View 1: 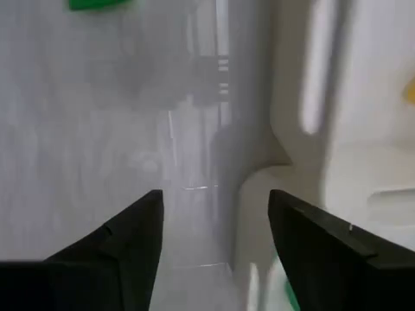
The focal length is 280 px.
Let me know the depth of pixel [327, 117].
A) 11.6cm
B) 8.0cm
A) 11.6cm
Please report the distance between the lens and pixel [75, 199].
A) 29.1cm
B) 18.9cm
B) 18.9cm
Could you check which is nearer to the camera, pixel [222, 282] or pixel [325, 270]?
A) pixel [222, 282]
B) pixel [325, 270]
B) pixel [325, 270]
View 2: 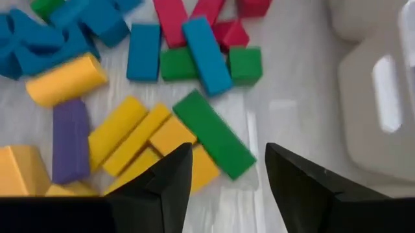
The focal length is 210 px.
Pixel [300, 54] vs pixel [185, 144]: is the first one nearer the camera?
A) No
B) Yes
A) No
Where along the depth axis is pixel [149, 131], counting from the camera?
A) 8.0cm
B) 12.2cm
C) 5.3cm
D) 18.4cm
D) 18.4cm
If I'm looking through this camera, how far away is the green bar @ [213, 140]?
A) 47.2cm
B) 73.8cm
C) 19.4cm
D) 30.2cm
C) 19.4cm
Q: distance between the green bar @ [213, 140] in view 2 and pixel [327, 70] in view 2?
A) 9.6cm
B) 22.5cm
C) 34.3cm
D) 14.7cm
D) 14.7cm
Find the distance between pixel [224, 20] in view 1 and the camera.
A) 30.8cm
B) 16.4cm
B) 16.4cm
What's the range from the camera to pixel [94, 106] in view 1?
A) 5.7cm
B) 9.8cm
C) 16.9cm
C) 16.9cm
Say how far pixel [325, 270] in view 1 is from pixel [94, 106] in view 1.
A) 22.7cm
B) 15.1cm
B) 15.1cm
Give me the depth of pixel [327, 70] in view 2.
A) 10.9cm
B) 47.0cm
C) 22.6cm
C) 22.6cm
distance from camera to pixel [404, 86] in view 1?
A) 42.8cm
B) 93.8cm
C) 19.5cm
C) 19.5cm
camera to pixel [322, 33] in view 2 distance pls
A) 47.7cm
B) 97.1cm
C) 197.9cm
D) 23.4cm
D) 23.4cm
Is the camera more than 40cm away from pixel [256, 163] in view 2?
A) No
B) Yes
A) No
